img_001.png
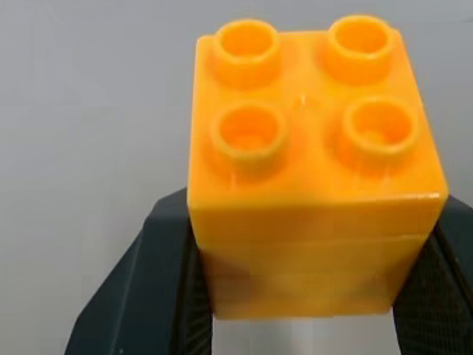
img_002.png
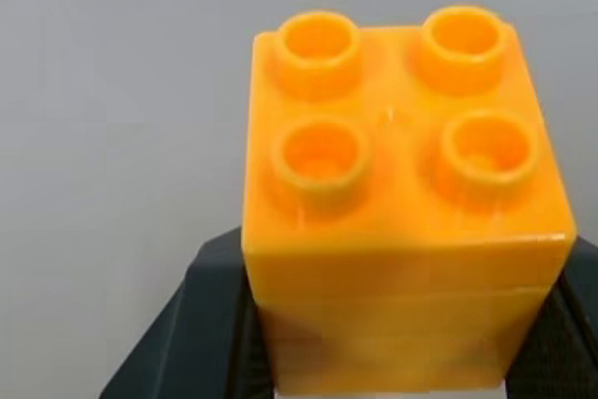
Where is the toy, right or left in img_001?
Right.
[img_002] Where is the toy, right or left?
Right.
